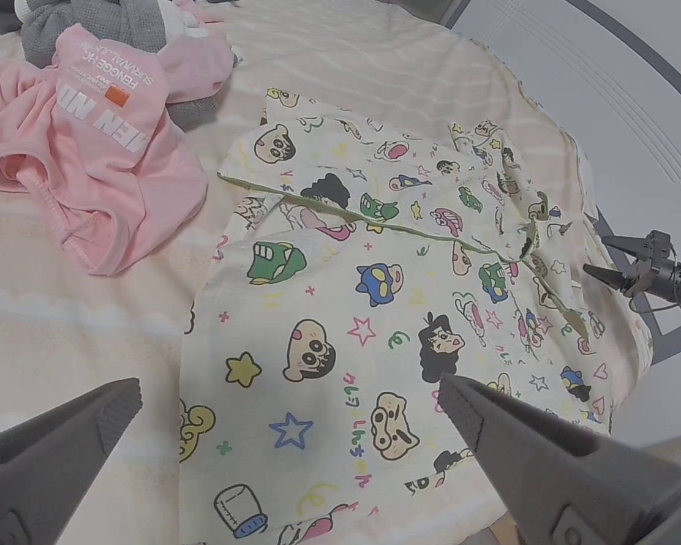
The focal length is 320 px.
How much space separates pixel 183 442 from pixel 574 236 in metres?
0.72

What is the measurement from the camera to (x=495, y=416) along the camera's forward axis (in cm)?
7.7

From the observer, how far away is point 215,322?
0.20 meters

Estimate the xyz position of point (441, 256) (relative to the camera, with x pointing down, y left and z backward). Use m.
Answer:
(-0.015, -0.106, -0.331)

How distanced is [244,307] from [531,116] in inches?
28.79

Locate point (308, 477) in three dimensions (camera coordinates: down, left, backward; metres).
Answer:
(0.133, 0.016, -0.188)

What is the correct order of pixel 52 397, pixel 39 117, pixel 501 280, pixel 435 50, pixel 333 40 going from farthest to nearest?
pixel 435 50, pixel 333 40, pixel 501 280, pixel 39 117, pixel 52 397

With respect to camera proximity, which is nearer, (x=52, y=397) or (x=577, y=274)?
(x=52, y=397)

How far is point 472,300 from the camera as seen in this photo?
331 mm

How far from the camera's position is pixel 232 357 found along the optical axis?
19.8 centimetres

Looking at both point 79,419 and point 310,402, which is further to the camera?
point 310,402

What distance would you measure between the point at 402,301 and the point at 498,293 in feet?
0.50

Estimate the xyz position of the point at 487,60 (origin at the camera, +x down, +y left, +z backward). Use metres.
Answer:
(-0.570, -0.435, -0.742)

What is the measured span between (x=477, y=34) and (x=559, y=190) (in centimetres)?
91.0

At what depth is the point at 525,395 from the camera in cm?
31.9

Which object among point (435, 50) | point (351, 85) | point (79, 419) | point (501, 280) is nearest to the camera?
point (79, 419)

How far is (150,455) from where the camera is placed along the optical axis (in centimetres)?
15.1

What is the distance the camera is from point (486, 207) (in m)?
0.46

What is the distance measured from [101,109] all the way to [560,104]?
116.9 cm

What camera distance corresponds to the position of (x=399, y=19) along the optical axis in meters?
0.84

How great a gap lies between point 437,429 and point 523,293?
23.8cm

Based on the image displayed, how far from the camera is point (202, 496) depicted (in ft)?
0.51

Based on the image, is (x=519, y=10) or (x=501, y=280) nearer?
(x=501, y=280)
